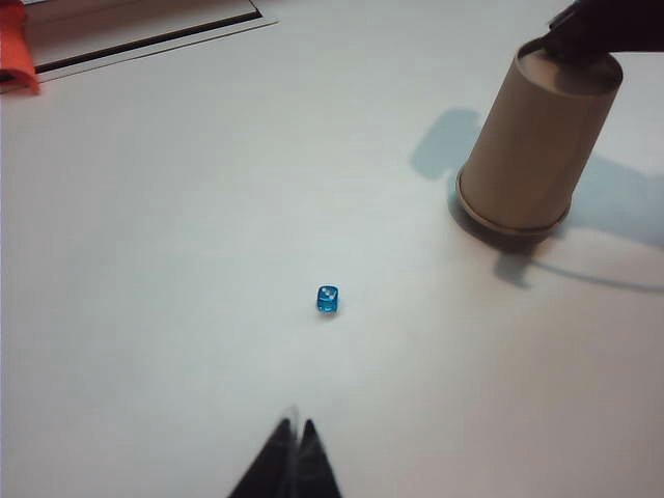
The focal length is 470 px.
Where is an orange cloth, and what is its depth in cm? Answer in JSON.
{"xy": [16, 47], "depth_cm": 41.0}
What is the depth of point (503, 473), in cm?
22.5
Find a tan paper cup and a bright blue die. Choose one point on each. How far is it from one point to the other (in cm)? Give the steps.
Tan paper cup: at (534, 145), depth: about 25.3 cm
Bright blue die: at (329, 299), depth: about 26.7 cm
Difference in the image plane: about 13.9 cm
Depth difference = 26.7 - 25.3 = 1.4 cm
Distance = sqrt(difference in the image plane^2 + depth difference^2) = sqrt(13.9^2 + 1.4^2) = 14.0 cm
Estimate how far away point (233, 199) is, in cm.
32.9
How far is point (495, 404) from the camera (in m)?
0.245
